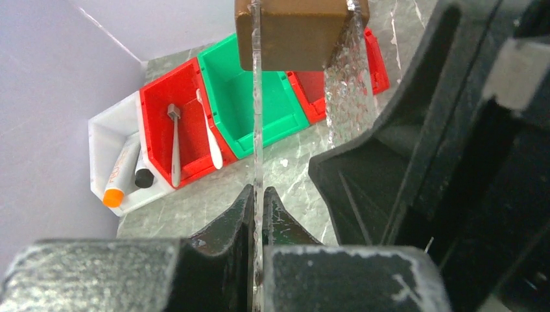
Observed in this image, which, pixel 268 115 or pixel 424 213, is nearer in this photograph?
pixel 424 213

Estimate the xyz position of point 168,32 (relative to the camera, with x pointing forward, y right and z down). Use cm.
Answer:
(56.3, -21.3, -25.3)

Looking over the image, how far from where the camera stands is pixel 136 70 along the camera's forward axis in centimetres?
63.4

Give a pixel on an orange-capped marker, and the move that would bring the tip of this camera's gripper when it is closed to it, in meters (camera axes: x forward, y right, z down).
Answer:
[120, 179], offset (0.316, -0.251, 0.018)

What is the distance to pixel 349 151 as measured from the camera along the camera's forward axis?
12.0cm

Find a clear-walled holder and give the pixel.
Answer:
[301, 32]

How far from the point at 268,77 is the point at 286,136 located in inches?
4.70

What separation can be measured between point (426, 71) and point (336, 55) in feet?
0.40

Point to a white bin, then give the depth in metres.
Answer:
(104, 149), 0.500 metres

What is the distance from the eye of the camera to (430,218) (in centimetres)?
7.1

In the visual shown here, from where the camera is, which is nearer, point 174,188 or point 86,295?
point 86,295

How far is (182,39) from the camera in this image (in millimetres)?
580

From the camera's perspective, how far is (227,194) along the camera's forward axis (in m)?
0.45

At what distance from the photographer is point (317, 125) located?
0.43 m

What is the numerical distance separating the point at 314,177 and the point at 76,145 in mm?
493

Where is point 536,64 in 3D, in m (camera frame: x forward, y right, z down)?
(0.041, 0.039, -0.014)

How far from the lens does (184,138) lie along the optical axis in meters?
0.51

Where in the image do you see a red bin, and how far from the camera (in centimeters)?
(175, 123), 50.8 centimeters

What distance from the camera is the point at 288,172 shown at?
425mm

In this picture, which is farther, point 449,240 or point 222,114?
point 222,114

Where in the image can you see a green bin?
(250, 97)

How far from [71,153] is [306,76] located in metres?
0.42
